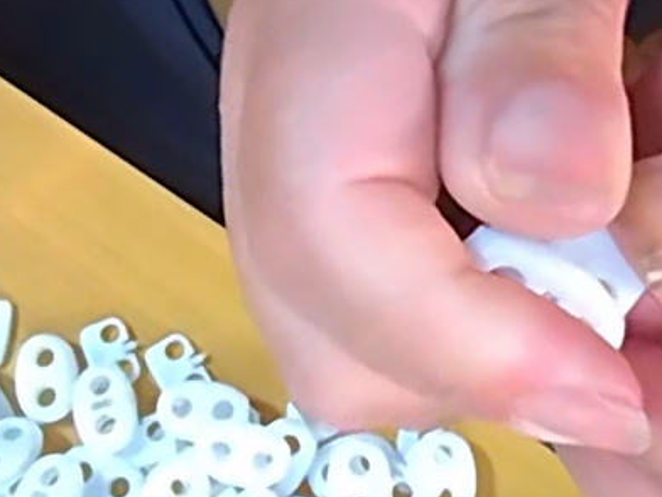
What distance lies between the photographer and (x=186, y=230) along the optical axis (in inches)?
10.28

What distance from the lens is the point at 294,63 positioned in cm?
11.0

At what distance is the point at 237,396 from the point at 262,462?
1.8 cm

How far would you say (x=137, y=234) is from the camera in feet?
0.85

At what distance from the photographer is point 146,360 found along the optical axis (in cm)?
24.9

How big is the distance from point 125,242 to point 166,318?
0.02 m

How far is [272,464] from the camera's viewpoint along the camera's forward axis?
0.756 feet

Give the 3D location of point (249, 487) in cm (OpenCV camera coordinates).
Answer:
(-2.0, 5.7, 22.8)

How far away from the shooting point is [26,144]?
0.27 m

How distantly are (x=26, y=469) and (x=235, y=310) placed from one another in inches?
2.57

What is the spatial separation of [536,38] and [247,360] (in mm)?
154

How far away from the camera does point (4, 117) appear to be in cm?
26.8

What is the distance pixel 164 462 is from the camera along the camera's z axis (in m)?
0.23

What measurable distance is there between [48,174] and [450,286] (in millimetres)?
189

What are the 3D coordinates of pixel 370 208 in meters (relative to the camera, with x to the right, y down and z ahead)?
(0.004, -0.004, 0.103)

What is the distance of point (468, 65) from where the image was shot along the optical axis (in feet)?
0.37

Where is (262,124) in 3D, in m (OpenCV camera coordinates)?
(-0.008, -0.014, 0.110)
